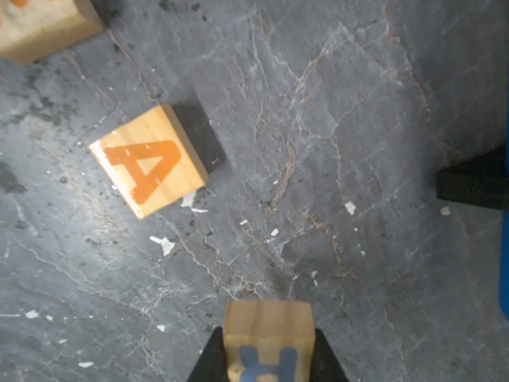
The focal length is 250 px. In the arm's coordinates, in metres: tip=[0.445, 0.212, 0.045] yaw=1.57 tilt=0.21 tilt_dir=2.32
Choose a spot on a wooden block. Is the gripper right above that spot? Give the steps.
Wooden block: at (269, 329)
Where the gripper would land: (273, 339)
Gap right in the image: about -0.003 m
Gap up in the image: about 0.015 m
Image right, in the arm's axes = (cos(yaw), sin(yaw)) = (cos(1.57), sin(1.57)) = (0.001, 1.000)
Image up, in the arm's axes = (-sin(yaw), cos(yaw)) = (-1.000, 0.001)
Move = gap right * image right + gap up * image up = -0.003 * (0.001, 1.000) + 0.015 * (-1.000, 0.001) = (-0.015, -0.003) m
Goal = tip + move = (0.445, 0.212) + (-0.015, -0.003) = (0.430, 0.209) m
Distance to move = sqrt((-0.015)^2 + (-0.003)^2) = 0.015 m
Lined up (within 0.02 m)? 0.015 < 0.02, so yes
